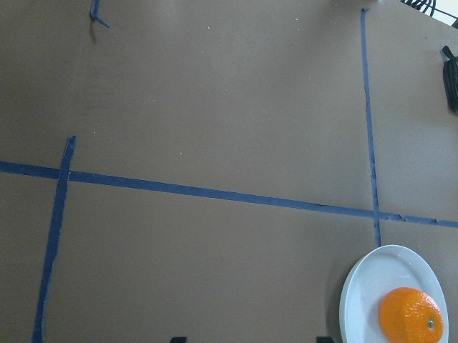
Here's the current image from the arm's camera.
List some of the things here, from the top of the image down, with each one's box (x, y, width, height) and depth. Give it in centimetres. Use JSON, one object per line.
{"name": "white plate", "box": [339, 245, 110, 98], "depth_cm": 45.6}
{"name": "orange fruit", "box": [379, 287, 65, 56], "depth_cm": 39.9}

